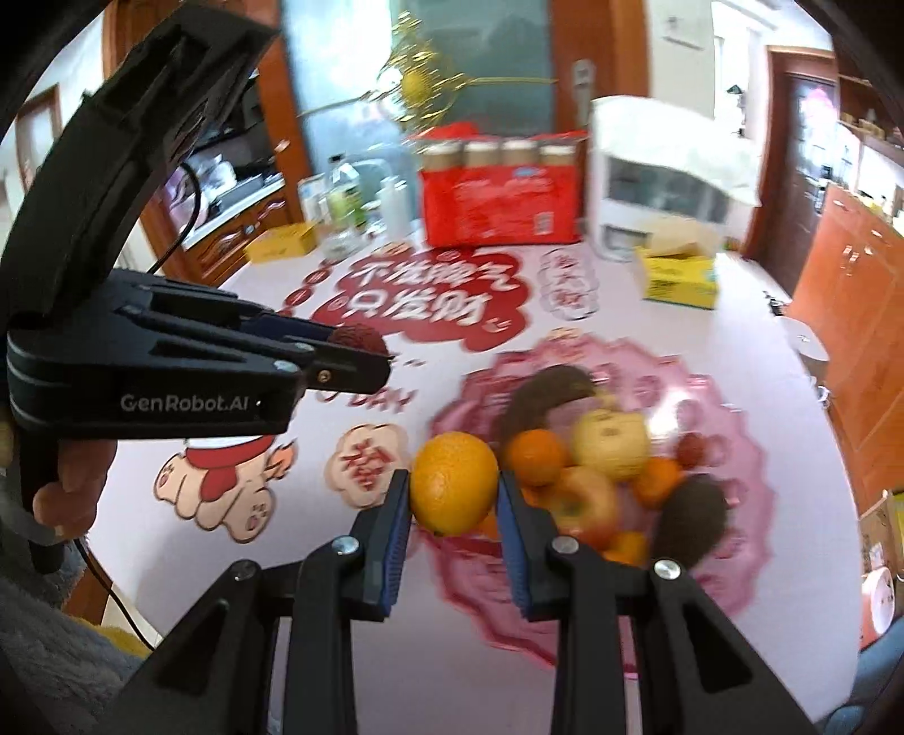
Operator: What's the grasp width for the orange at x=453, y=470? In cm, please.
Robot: 2.9 centimeters
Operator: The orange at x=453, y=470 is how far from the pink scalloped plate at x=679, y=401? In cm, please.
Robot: 25.7 centimeters
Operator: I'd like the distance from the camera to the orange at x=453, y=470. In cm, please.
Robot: 10.8 centimeters
